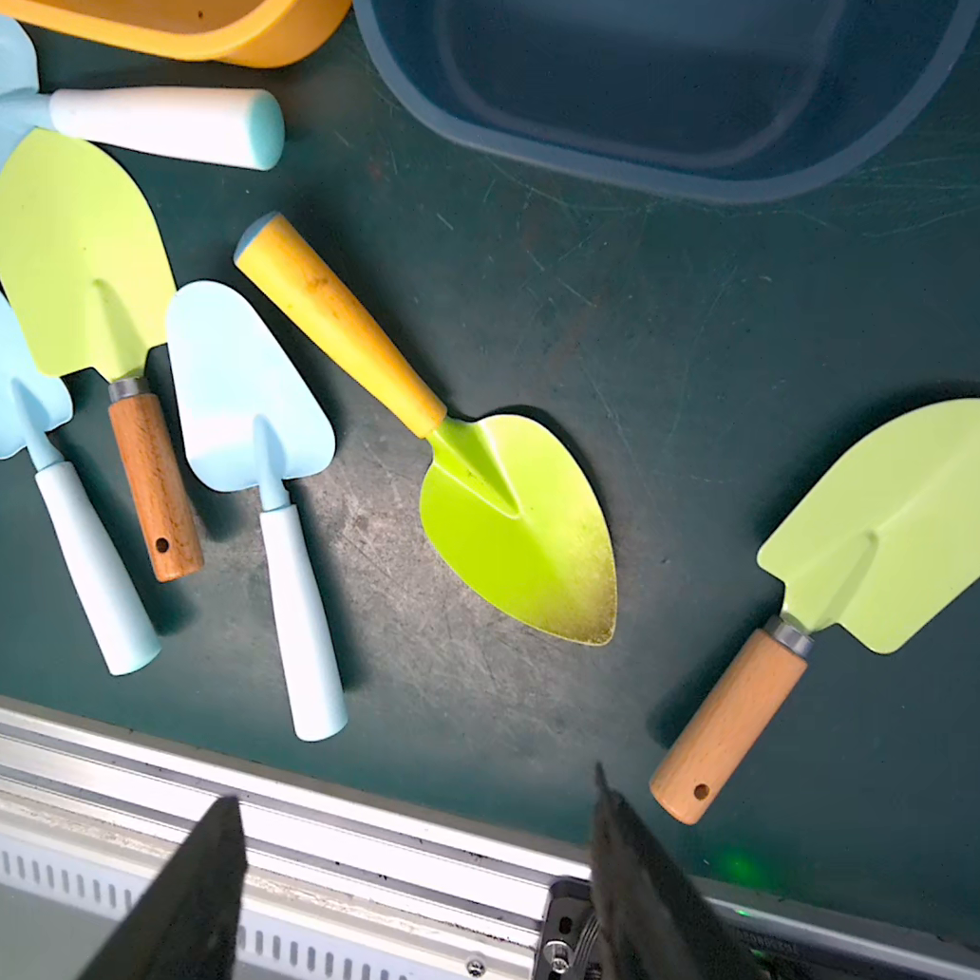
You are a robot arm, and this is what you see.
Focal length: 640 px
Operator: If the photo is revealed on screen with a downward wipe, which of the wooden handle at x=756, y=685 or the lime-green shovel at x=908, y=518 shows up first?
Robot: the lime-green shovel
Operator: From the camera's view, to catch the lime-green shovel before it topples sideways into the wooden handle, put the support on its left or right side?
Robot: left
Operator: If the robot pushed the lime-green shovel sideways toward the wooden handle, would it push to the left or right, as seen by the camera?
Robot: left
